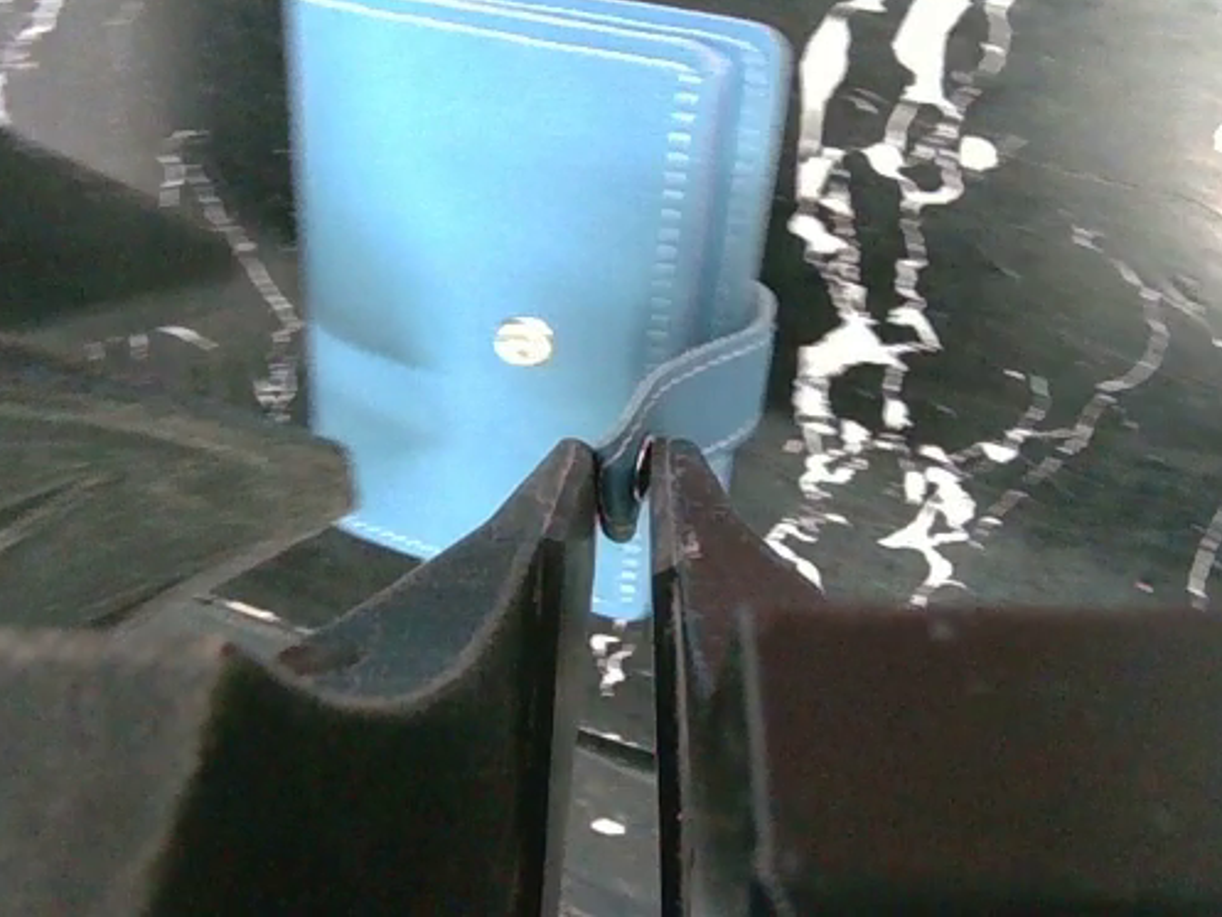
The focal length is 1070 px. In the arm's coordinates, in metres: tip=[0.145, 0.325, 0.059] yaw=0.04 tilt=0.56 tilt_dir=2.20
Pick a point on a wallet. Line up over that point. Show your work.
Wallet: pixel (537, 129)
Spot straight below the gripper: (617, 464)
Gap right in the image ≈ -0.021 m
Gap up in the image ≈ 0.041 m
Image right, in the arm's axes = (cos(yaw), sin(yaw)) = (cos(0.04), sin(0.04)) = (0.999, 0.040)
Image up, in the arm's axes = (-sin(yaw), cos(yaw)) = (-0.040, 0.999)
Move = gap right × image right + gap up × image up = -0.021 × (0.999, 0.040) + 0.041 × (-0.040, 0.999) = (-0.023, 0.040) m
New position = tip + move = (0.145, 0.325) + (-0.023, 0.040) = (0.122, 0.365) m
Distance to move = √((-0.023)² + 0.040²) = 0.046 m
Lined up already (within 0.02 m)? 0.046 ≥ 0.02, so no
